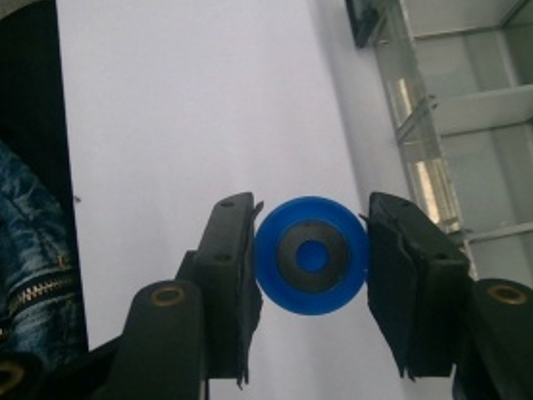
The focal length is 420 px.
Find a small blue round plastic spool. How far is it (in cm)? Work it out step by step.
Position in the image: (301, 210)
Opposite edges: (311, 197), (311, 314)
Span in the image = 314 - 197 = 117 px
True span ~ 2.5 cm
Distance = focal length * true span / span in the image = 420 * 2.5 / 117 = 9.0 cm
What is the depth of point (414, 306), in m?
0.071
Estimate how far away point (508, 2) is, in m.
0.177
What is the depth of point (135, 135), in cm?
18.2
